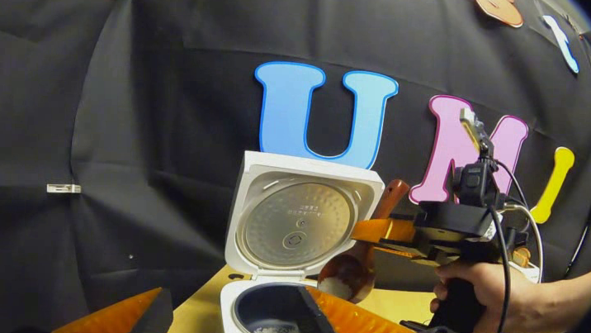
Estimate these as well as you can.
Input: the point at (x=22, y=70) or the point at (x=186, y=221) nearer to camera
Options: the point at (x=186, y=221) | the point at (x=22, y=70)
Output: the point at (x=22, y=70)
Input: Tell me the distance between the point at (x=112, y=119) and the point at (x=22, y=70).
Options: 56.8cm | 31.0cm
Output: 31.0cm
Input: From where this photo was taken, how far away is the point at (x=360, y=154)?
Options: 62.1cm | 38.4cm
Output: 62.1cm
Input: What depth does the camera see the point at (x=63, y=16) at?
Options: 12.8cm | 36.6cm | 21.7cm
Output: 36.6cm
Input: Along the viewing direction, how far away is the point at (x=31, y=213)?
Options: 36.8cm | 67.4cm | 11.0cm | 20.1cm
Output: 36.8cm
